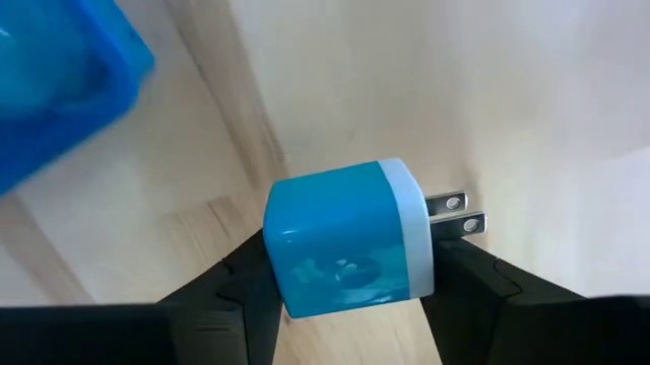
Do you know how wide the small blue plug-in charger block at (348, 229) is? I need it in centimeters. Just the number.
3.9

